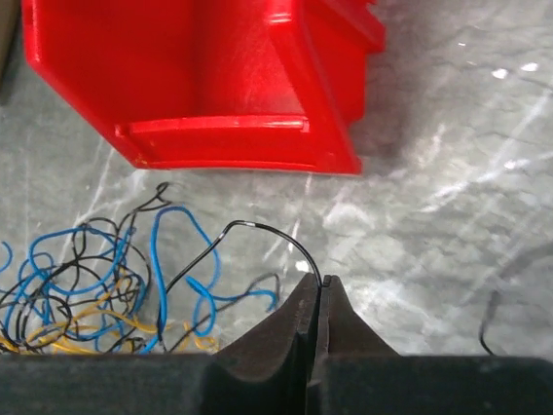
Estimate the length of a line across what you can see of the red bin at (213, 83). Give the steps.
Actual span ≈ 12.5 cm
Opposite edges: (53, 87), (363, 87)
Span in pixels = 363 − 53 = 310 px
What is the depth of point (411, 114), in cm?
18.0
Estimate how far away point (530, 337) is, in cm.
16.9
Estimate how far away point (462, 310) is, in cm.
17.9
